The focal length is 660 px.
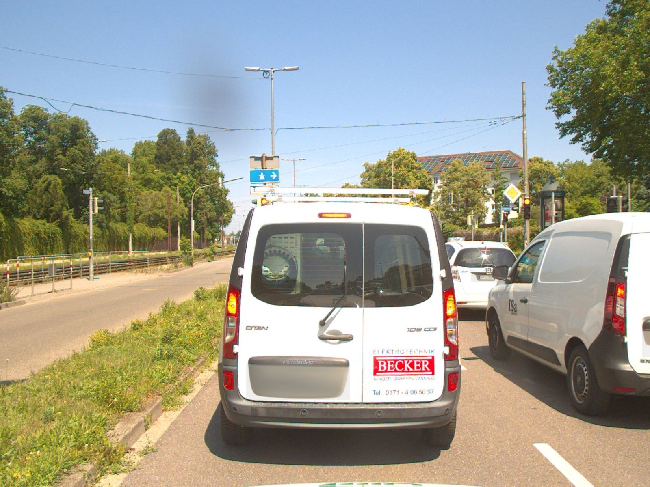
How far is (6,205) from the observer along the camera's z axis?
169ft

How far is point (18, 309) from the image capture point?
51.1 ft

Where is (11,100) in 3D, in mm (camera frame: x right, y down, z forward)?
(-20995, -9123, 44285)

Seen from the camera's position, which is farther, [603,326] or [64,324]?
[64,324]

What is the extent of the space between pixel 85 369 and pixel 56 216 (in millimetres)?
52989

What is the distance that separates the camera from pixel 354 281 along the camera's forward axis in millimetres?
4398

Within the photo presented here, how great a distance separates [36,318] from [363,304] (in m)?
11.1

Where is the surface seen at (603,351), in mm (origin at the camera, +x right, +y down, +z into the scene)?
(2358, 873, 5527)

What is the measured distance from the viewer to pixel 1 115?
143 ft

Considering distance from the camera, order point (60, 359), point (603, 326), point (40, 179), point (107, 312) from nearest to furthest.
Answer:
point (603, 326) < point (60, 359) < point (107, 312) < point (40, 179)

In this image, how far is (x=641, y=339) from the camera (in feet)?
17.7

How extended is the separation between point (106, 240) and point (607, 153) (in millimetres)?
49346

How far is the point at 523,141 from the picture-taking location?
40419 millimetres

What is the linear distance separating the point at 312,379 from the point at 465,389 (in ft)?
3.35

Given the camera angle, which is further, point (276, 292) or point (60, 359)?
point (60, 359)

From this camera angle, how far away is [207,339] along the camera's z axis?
29.1ft

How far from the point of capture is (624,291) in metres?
5.23

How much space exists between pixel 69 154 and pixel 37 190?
31.3 ft

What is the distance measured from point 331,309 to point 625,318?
105 inches

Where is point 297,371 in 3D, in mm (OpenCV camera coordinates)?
(-186, 817, 4385)

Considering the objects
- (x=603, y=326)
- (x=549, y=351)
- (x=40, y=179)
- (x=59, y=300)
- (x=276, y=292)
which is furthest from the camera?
(x=40, y=179)

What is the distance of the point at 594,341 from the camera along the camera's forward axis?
18.8 feet

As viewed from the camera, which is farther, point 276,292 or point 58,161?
point 58,161
